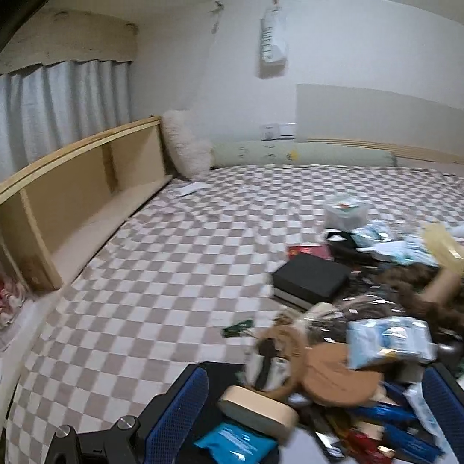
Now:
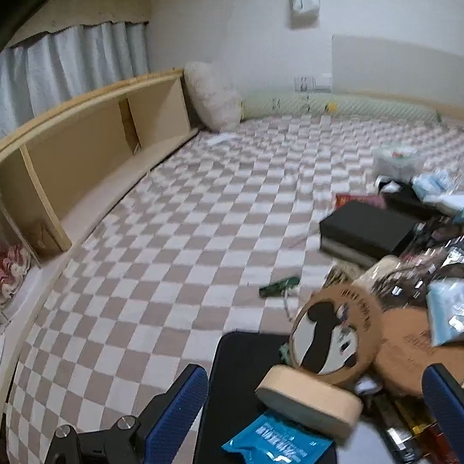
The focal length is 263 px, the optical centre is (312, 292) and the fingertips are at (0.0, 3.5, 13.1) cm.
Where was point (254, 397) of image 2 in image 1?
[216, 408]
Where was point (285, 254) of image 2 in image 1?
[243, 300]
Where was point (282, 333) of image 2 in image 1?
[239, 363]
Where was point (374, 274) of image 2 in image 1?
[309, 316]
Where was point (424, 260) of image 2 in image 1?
[349, 304]
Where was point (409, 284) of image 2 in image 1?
[336, 323]
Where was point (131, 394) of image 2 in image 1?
[124, 410]
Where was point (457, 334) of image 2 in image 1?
[369, 360]
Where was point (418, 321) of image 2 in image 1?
[337, 351]
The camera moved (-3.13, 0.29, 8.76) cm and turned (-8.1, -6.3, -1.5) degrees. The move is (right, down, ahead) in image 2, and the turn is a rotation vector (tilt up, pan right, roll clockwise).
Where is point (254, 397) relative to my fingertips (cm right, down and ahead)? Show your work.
Same point in image 1: (216, 408)
Lens distortion: too large to triangulate
Estimated depth ≈ 22.5 cm
Right of the camera ≈ -5.4 cm
Down from the camera ≈ 9.8 cm
From the fingertips = (right, down, depth) − fingertips = (-5.4, 9.8, 22.5) − (0.0, 3.5, 13.1) = (-5.4, 6.3, 9.4) cm
Between the fingers? no
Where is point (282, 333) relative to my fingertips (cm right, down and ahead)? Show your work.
Same point in image 1: (239, 363)
Lens distortion: too large to triangulate
Estimated depth ≈ 27.9 cm
Right of the camera = (x − centre x) × depth ÷ focal length = (282 − 312) × 27.9 ÷ 263 = -3.2 cm
Down from the camera = (y − centre y) × depth ÷ focal length = (333 − 292) × 27.9 ÷ 263 = 4.3 cm
From the fingertips = (right, down, depth) − fingertips = (-3.2, 4.3, 27.9) − (0.0, 3.5, 13.1) = (-3.2, 0.8, 14.8) cm
Between the fingers? no
